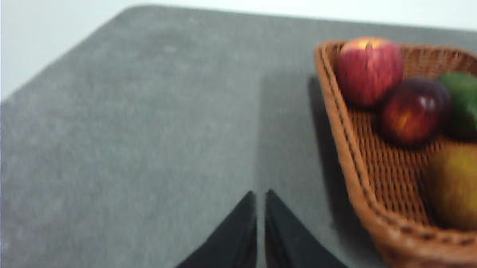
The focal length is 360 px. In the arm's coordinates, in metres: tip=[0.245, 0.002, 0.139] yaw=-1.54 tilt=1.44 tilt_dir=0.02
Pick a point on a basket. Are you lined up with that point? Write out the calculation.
Basket: pixel (384, 174)
Where the gripper would land if lowered straight down: below the picture
Offset right in the picture: about 0.109 m
Offset up in the picture: about 0.155 m
Picture right, in the arm's axes = (cos(yaw), sin(yaw)) = (cos(-1.54), sin(-1.54)) = (0.031, -1.000)
Picture up, in the arm's axes = (-sin(yaw), cos(yaw)) = (1.000, 0.031)
Move = offset right * picture right + offset up * picture up = 0.109 * (0.031, -1.000) + 0.155 * (1.000, 0.031) = (0.158, -0.104) m
Target = tip + move = (0.245, 0.002) + (0.158, -0.104) = (0.403, -0.102) m
Distance to move = sqrt(0.158^2 + (-0.104)^2) = 0.189 m
Lined up (within 0.02 m)? 0.189 >= 0.02, so no
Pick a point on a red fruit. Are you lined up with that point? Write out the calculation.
Red fruit: pixel (369, 70)
Where the gripper would land if lowered straight down: below the picture
Offset right in the picture: about 0.109 m
Offset up in the picture: about 0.243 m
Picture right, in the arm's axes = (cos(yaw), sin(yaw)) = (cos(-1.54), sin(-1.54)) = (0.031, -1.000)
Picture up, in the arm's axes = (-sin(yaw), cos(yaw)) = (1.000, 0.031)
Move = offset right * picture right + offset up * picture up = 0.109 * (0.031, -1.000) + 0.243 * (1.000, 0.031) = (0.246, -0.101) m
Target = tip + move = (0.245, 0.002) + (0.246, -0.101) = (0.491, -0.099) m
Distance to move = sqrt(0.246^2 + (-0.101)^2) = 0.266 m
Lined up (within 0.02 m)? 0.266 >= 0.02, so no
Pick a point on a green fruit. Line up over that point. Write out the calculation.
Green fruit: pixel (474, 112)
Where the gripper would land if lowered straight down: below the picture
Offset right in the picture: about 0.195 m
Offset up in the picture: about 0.197 m
Picture right, in the arm's axes = (cos(yaw), sin(yaw)) = (cos(-1.54), sin(-1.54)) = (0.031, -1.000)
Picture up, in the arm's axes = (-sin(yaw), cos(yaw)) = (1.000, 0.031)
Move = offset right * picture right + offset up * picture up = 0.195 * (0.031, -1.000) + 0.197 * (1.000, 0.031) = (0.203, -0.189) m
Target = tip + move = (0.245, 0.002) + (0.203, -0.189) = (0.448, -0.187) m
Distance to move = sqrt(0.203^2 + (-0.189)^2) = 0.277 m
Lined up already (within 0.02 m)? 0.277 >= 0.02, so no
